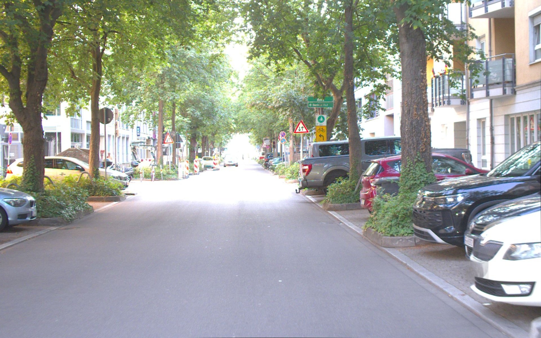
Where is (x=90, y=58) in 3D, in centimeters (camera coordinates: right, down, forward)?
(-657, -394, 3567)

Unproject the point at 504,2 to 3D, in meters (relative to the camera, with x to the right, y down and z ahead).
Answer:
(7.90, -5.43, 32.32)

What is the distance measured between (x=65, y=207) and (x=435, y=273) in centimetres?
1275

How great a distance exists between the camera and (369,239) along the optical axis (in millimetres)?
17940

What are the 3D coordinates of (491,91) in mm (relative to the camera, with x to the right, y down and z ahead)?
(7704, -2548, 33432)

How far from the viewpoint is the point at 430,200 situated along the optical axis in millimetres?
14088

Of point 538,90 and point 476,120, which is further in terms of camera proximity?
point 476,120

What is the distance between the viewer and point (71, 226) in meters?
22.5

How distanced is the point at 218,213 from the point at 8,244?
322 inches

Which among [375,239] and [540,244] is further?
[375,239]

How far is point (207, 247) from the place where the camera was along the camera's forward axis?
16192mm

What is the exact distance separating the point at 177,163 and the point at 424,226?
195ft

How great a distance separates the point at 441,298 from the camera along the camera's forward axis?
1053 cm

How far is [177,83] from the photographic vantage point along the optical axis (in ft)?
190

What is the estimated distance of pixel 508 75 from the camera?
3229 centimetres

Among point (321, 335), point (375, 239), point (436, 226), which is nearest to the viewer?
point (321, 335)

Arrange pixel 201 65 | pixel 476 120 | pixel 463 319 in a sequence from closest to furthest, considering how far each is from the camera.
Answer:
pixel 463 319
pixel 476 120
pixel 201 65

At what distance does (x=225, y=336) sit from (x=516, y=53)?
2811cm

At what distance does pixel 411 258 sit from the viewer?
14292mm

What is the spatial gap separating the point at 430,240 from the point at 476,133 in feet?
82.4

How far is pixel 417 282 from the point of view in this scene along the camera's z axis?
11927mm

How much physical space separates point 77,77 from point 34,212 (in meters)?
17.8

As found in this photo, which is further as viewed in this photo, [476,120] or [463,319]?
[476,120]
